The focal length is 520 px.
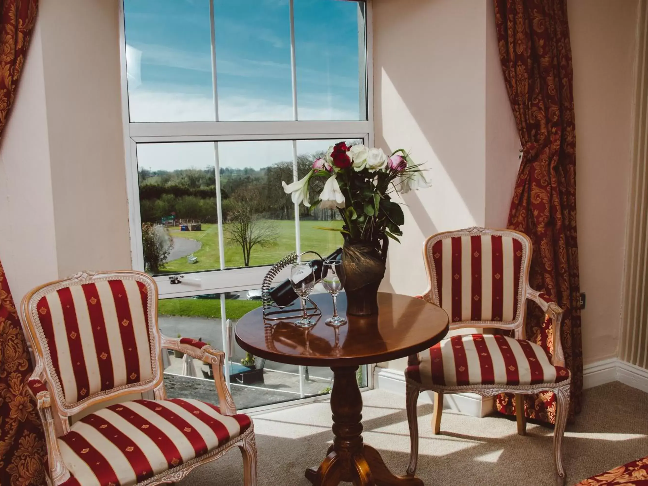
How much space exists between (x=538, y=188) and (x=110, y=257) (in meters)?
2.19

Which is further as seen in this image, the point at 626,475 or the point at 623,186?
the point at 623,186

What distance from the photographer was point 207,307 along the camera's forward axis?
2.80 m

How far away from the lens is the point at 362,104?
316 centimetres

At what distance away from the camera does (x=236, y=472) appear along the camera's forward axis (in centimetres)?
237

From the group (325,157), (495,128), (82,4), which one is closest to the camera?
(325,157)

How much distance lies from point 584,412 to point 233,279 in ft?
6.77

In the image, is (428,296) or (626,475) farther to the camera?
(428,296)

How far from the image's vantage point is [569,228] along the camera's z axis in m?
2.84

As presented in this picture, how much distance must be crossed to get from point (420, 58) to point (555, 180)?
987mm

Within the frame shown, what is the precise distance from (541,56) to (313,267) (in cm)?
171

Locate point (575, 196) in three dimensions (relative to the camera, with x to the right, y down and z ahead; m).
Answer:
(1.38, -0.26, 2.89)

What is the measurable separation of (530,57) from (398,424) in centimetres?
203

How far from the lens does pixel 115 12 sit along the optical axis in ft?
8.21

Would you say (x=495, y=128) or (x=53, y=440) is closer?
(x=53, y=440)

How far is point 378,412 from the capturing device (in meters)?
2.92

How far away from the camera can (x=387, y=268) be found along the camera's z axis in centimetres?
321

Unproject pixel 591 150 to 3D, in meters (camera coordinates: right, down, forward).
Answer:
(1.55, -0.53, 3.04)

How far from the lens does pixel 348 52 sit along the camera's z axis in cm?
308

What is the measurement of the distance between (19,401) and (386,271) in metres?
2.07

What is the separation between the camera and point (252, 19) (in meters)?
2.77

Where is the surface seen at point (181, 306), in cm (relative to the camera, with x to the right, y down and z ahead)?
(-77, 34, 275)

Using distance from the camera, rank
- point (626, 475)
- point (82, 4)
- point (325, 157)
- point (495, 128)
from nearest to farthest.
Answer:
point (626, 475)
point (325, 157)
point (82, 4)
point (495, 128)
